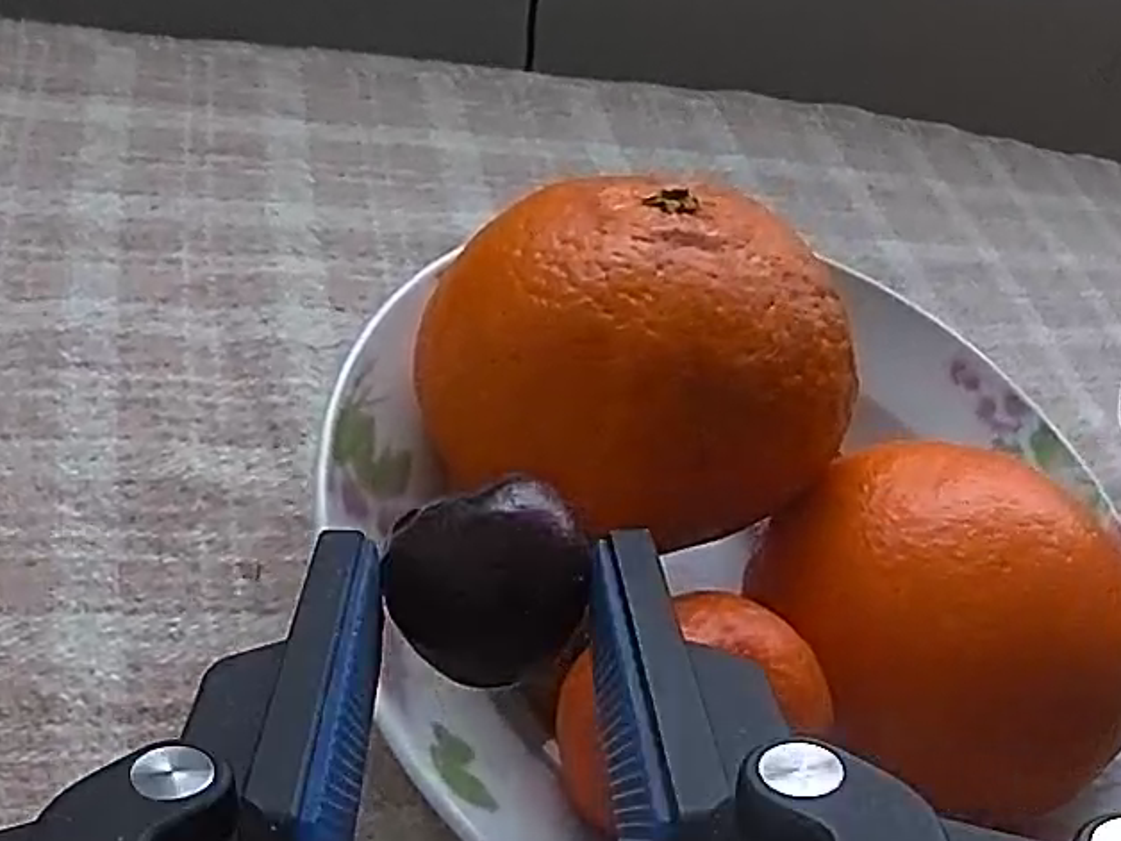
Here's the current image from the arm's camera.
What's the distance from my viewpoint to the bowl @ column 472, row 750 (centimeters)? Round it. I'd estimate 15 centimeters.
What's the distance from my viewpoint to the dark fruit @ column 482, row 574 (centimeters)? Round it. I'd estimate 11 centimeters.
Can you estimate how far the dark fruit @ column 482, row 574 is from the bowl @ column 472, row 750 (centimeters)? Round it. Best guess: 5 centimeters.
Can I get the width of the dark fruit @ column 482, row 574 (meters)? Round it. Looks like 0.02 meters.
